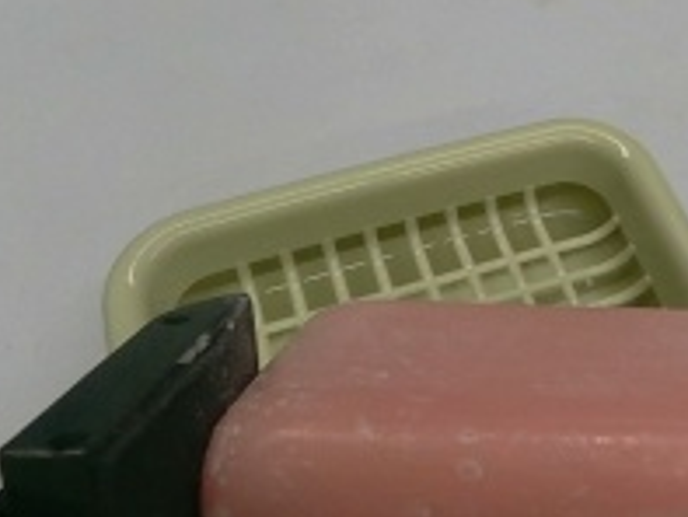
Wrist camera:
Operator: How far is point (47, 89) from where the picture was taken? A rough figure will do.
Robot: Roughly 0.24 m.
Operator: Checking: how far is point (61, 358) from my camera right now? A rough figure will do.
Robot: Roughly 0.19 m.
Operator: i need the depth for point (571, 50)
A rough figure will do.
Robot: Roughly 0.23 m.
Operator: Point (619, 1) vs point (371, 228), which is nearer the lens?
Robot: Point (371, 228).
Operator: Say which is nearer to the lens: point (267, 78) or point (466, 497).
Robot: Point (466, 497).
